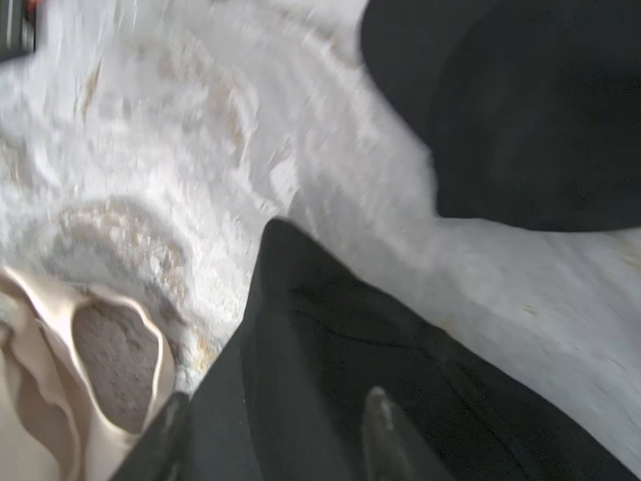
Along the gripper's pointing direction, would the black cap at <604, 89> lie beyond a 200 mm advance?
no

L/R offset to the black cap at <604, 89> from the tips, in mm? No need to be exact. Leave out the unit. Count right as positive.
148

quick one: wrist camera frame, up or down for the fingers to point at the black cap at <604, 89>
up

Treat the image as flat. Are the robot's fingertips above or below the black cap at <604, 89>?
below

